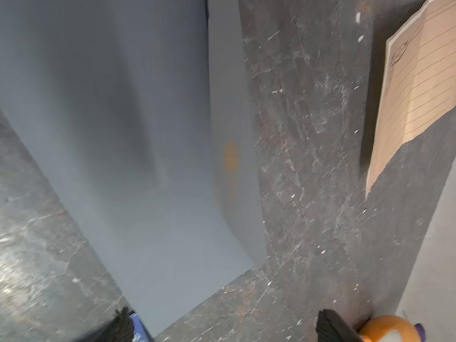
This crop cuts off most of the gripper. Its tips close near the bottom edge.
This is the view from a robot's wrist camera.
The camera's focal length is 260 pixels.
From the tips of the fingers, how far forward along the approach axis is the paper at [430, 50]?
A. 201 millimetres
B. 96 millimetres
A.

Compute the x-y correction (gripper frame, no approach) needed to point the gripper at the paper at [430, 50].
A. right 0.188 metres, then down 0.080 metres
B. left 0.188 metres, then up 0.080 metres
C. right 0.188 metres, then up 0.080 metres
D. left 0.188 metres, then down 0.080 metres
C.

